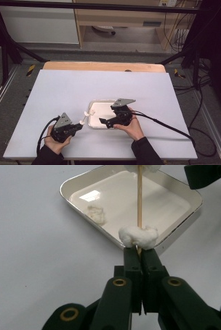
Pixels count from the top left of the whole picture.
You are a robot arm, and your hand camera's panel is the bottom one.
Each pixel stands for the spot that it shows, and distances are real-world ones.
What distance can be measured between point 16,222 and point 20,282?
81mm

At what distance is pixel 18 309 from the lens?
5.28 inches

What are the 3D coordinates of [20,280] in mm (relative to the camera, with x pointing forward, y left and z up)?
(149, 82, -30)

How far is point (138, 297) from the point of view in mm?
74

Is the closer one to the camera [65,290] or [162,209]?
[65,290]

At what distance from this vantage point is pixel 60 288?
0.477 feet

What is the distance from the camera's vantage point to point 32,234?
181 mm

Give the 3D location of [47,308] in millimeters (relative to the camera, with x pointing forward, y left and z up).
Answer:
(135, 52, -51)

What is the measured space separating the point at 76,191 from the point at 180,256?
0.17 m

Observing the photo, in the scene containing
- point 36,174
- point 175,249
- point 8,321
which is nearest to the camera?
point 8,321

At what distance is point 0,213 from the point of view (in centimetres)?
20.0

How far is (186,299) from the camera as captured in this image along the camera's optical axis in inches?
2.04

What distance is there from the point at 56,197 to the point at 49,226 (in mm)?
55

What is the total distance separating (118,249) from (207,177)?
10.5 cm

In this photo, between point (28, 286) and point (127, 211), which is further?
point (127, 211)

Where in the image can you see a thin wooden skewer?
(139, 205)

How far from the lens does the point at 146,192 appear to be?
9.25 inches

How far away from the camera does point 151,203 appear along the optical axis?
21.9cm
